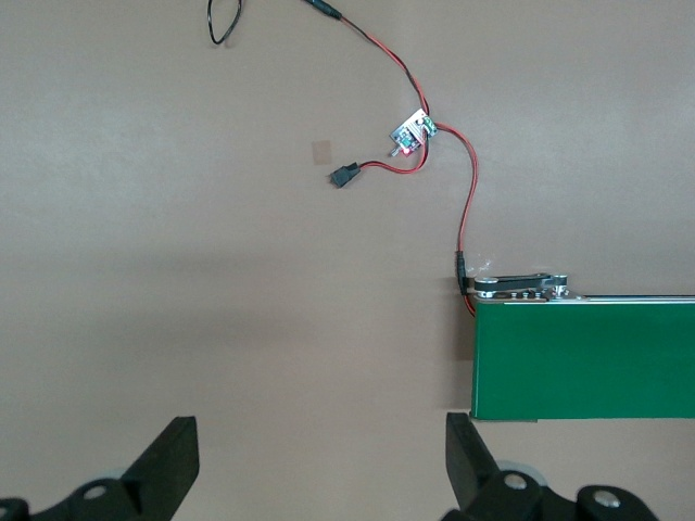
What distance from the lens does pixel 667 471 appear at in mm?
609

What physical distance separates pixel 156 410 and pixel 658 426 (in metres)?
0.718

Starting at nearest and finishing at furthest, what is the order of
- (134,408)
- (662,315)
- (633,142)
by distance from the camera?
(662,315) < (633,142) < (134,408)

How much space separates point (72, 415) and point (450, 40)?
722 millimetres

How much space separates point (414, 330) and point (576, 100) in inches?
14.08

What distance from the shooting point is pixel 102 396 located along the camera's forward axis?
0.595m

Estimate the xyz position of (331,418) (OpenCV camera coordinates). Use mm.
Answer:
(-27, 218, 597)

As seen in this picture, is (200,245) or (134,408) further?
(134,408)

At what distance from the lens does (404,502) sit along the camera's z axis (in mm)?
619

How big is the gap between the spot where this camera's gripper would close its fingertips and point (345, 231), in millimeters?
402

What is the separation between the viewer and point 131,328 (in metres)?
0.578

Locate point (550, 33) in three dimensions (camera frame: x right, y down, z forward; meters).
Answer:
(0.243, -0.283, 0.509)

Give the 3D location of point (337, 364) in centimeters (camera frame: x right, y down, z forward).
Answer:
(-1.9, 13.7, 58.4)

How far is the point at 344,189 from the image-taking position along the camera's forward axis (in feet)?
1.782

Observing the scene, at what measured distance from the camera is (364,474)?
61.2 cm

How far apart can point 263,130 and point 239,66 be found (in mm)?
82

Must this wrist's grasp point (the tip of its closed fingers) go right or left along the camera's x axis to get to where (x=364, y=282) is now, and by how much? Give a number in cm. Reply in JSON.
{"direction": "right", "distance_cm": 2.8}

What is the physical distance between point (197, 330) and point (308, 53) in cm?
39.0

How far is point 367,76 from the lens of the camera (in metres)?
0.519

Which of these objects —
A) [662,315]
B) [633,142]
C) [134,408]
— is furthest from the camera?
[134,408]

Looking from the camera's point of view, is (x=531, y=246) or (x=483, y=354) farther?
(x=531, y=246)

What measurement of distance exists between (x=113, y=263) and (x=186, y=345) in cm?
14.8

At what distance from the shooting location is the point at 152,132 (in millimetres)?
534

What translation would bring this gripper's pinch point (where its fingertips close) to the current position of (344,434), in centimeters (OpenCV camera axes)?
(0.2, 18.1, 43.7)

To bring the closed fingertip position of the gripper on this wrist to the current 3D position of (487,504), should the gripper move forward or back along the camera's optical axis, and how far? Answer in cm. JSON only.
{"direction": "back", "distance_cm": 6.9}

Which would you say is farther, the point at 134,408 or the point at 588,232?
the point at 134,408

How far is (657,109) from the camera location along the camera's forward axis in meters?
0.522
